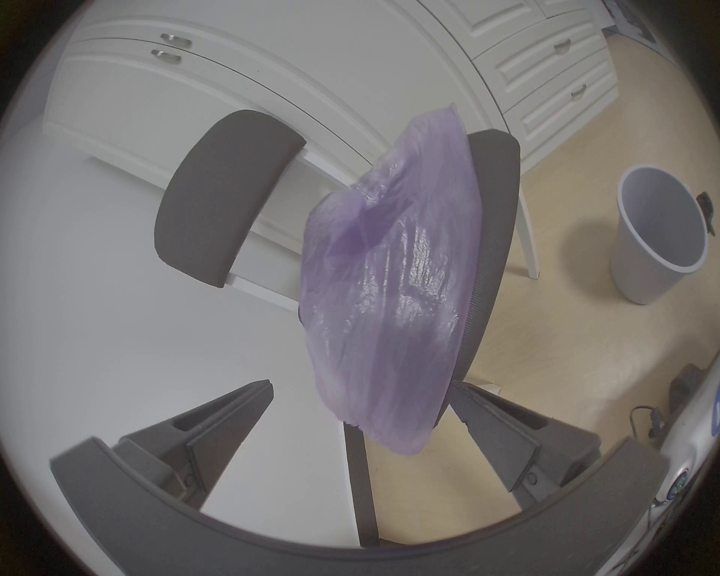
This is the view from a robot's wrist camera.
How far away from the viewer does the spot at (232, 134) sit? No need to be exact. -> ~29 centimeters
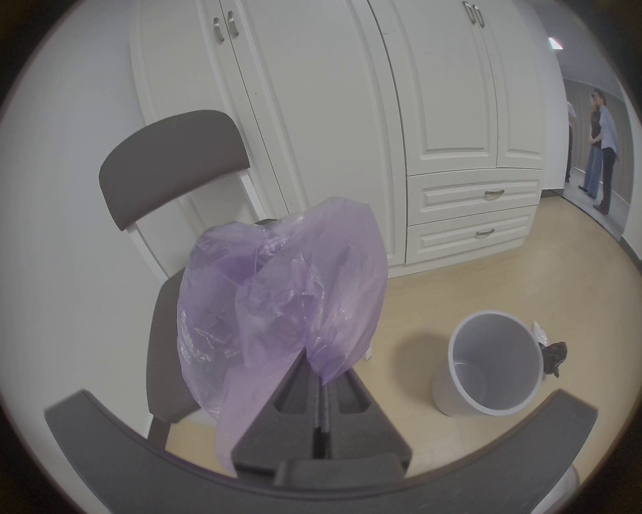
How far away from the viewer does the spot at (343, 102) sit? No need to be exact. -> ~37 centimeters
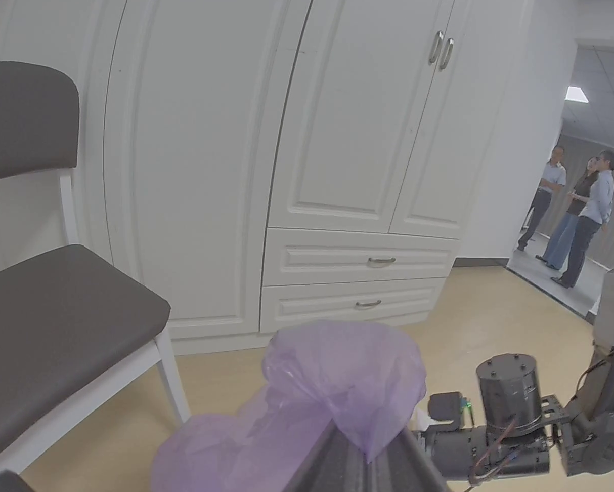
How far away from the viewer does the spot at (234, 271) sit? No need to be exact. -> ~73 centimeters
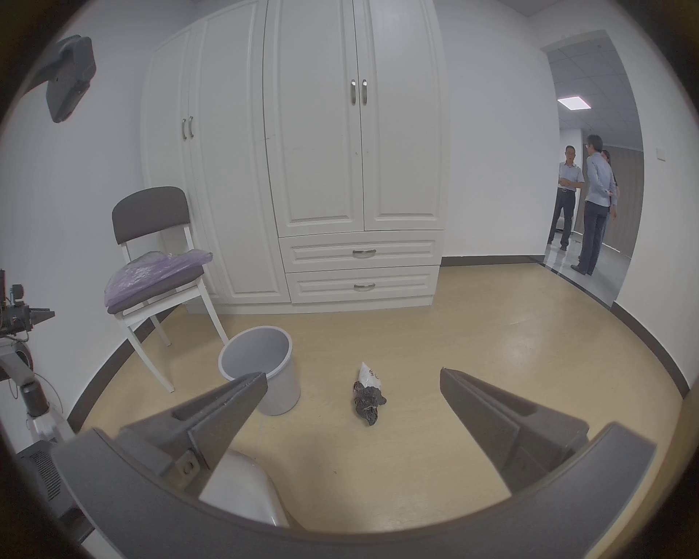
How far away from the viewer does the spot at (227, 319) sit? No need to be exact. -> ~101 centimeters
